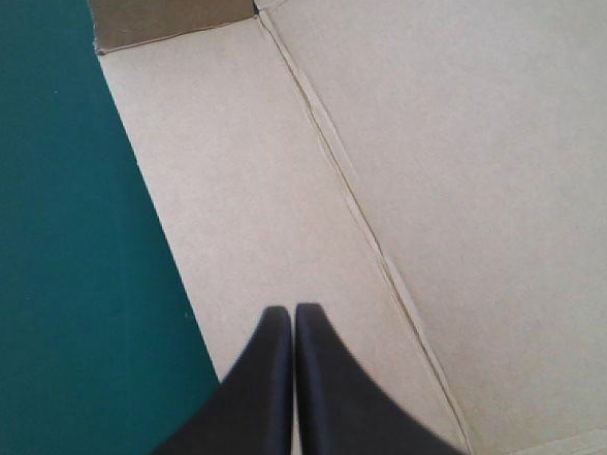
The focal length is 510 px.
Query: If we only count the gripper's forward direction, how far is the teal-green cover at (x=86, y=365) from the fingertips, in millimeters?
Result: That'd be 161 mm.
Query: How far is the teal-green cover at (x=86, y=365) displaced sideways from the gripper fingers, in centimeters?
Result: 12.3 cm left or so.
